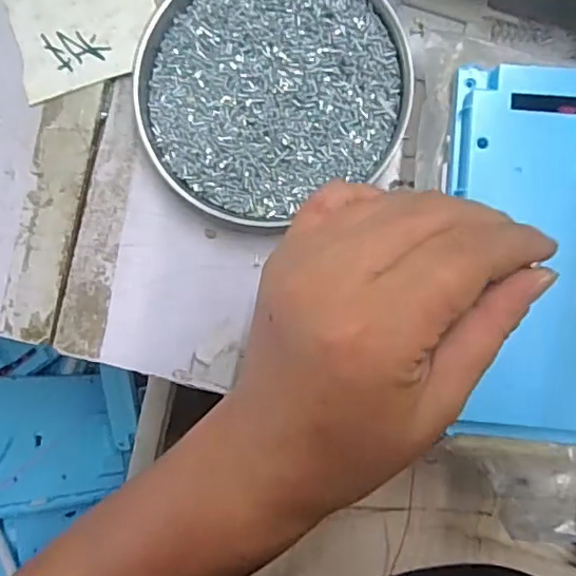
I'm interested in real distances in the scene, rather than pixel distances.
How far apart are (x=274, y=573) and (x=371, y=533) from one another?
0.210 feet

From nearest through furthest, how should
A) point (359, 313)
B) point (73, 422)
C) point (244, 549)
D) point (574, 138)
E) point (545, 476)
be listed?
point (359, 313), point (244, 549), point (574, 138), point (545, 476), point (73, 422)

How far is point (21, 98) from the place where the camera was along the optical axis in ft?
1.061

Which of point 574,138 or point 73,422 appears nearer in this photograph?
point 574,138

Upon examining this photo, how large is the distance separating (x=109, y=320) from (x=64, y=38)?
0.154 meters

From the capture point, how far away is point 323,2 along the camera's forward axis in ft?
0.957

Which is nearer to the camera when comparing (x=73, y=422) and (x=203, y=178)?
(x=203, y=178)

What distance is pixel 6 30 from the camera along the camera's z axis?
1.048 feet

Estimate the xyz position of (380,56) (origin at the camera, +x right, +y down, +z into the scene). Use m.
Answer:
(0.047, -0.118, 0.290)

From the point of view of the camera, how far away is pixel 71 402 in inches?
25.62

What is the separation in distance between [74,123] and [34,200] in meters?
0.047

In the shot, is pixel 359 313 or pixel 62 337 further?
pixel 62 337

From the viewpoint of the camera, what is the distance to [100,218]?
32.9cm

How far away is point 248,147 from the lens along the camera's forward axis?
1.001ft

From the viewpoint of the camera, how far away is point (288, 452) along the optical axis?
191 mm

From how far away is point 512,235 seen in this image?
183 mm

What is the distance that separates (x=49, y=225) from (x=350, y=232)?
0.204 metres

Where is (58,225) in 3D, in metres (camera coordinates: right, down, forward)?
(-0.123, -0.035, 0.325)

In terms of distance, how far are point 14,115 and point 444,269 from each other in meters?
0.264

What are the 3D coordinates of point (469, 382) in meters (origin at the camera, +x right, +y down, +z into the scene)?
(0.058, 0.029, 0.193)

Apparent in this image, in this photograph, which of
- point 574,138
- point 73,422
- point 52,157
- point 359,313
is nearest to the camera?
point 359,313

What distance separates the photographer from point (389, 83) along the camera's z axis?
11.49 inches

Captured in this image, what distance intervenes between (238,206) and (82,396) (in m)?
0.432
